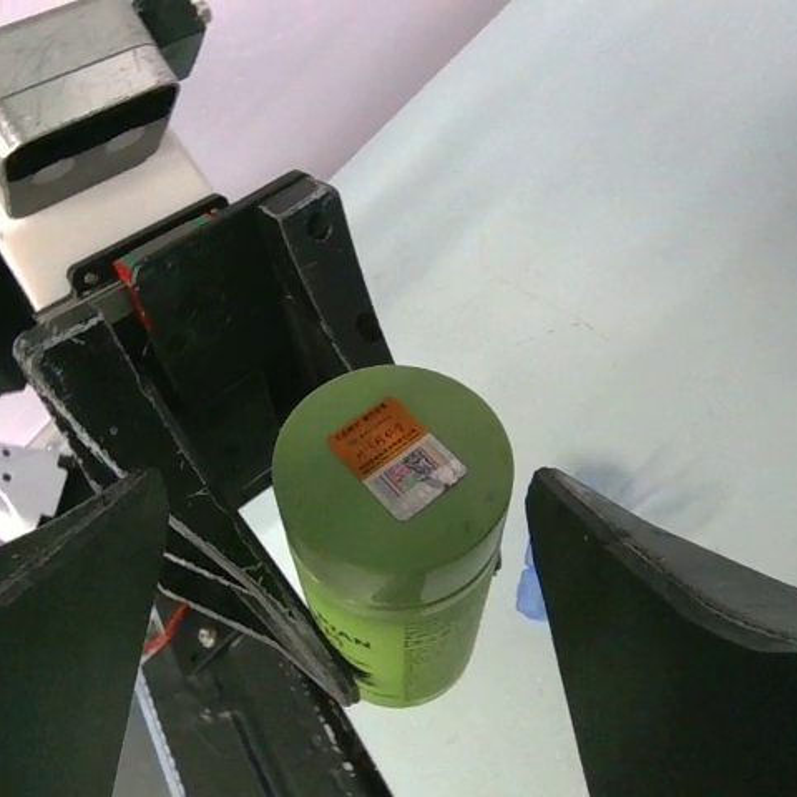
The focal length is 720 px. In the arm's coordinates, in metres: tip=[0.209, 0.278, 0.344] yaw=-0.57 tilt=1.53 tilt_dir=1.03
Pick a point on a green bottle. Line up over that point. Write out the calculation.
Green bottle: pixel (394, 457)
Going straight down, the gripper lands at: (347, 483)
Gap right in the image ≈ 0.012 m
Gap up in the image ≈ 0.002 m
Image right, in the arm's axes = (cos(yaw), sin(yaw)) = (cos(-0.57), sin(-0.57)) = (0.842, -0.540)
Image up, in the arm's axes = (-sin(yaw), cos(yaw)) = (0.540, 0.842)
Move = gap right * image right + gap up * image up = 0.012 * (0.842, -0.540) + 0.002 * (0.540, 0.842) = (0.011, -0.005) m
New position = tip + move = (0.209, 0.278) + (0.011, -0.005) = (0.220, 0.273) m
Length of the move = sqrt(0.011^2 + (-0.005)^2) = 0.012 m
Lined up before the move (within 0.02 m)? 0.012 < 0.02, so yes
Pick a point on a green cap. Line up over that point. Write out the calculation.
Green cap: pixel (389, 563)
Going straight down, the gripper lands at: (347, 483)
Gap right in the image ≈ 0.010 m
Gap up in the image ≈ -0.021 m
Image right, in the arm's axes = (cos(yaw), sin(yaw)) = (cos(-0.57), sin(-0.57)) = (0.842, -0.540)
Image up, in the arm's axes = (-sin(yaw), cos(yaw)) = (0.540, 0.842)
Move = gap right * image right + gap up * image up = 0.010 * (0.842, -0.540) + (-0.021) * (0.540, 0.842) = (-0.003, -0.023) m
New position = tip + move = (0.209, 0.278) + (-0.003, -0.023) = (0.206, 0.255) m
Length of the move = sqrt((-0.003)^2 + (-0.023)^2) = 0.023 m
Lined up before the move (within 0.02 m)? 0.023 >= 0.02, so no
